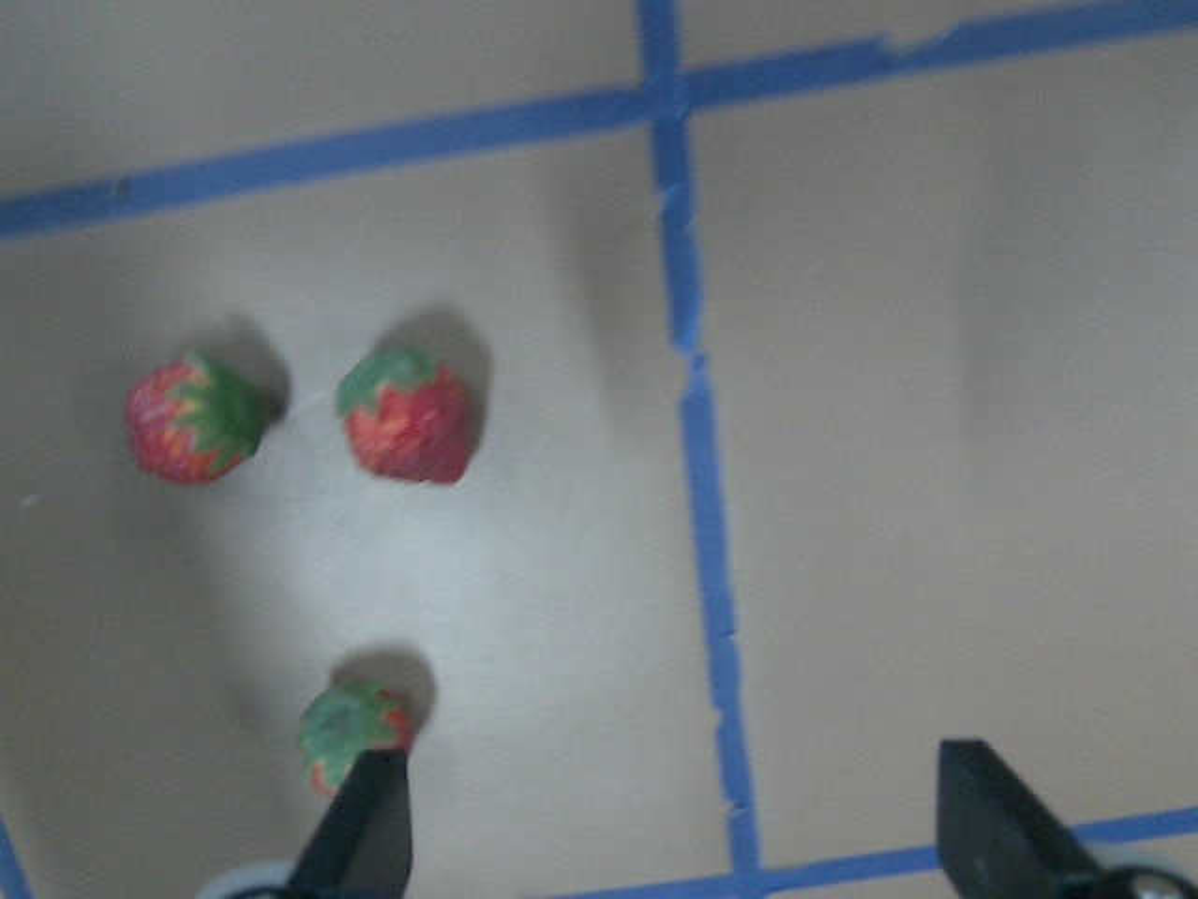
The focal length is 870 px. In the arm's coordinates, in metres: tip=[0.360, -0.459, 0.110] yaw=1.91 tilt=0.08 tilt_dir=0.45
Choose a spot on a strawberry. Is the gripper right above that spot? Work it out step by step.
Strawberry: at (401, 403)
Where the gripper would land: (643, 591)
Offset right in the image: about -0.059 m
Offset up in the image: about 0.060 m
Image right, in the arm's axes = (cos(yaw), sin(yaw)) = (cos(1.91), sin(1.91)) = (-0.333, 0.943)
Image up, in the arm's axes = (-sin(yaw), cos(yaw)) = (-0.943, -0.333)
Move = offset right * image right + offset up * image up = -0.059 * (-0.333, 0.943) + 0.060 * (-0.943, -0.333) = (-0.037, -0.076) m
Target = tip + move = (0.360, -0.459) + (-0.037, -0.076) = (0.323, -0.535) m
Length of the move = sqrt((-0.037)^2 + (-0.076)^2) = 0.085 m
Lined up (within 0.02 m)? 0.085 >= 0.02, so no
